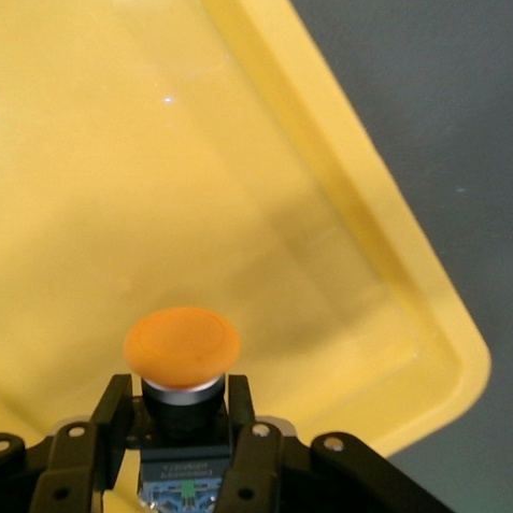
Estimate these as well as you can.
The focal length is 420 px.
To bring the yellow tray at (x=76, y=167) to the middle of the view, should the viewport pan left or right?

Left

To slide the orange-yellow-capped button at (x=179, y=347) away from the centre of the photo, which side of it should I push, left or right?

Right

Measuring x from the photo's centre, increasing to the right, is the yellow tray at (x=76, y=167)'s horizontal error positive or negative?

Negative

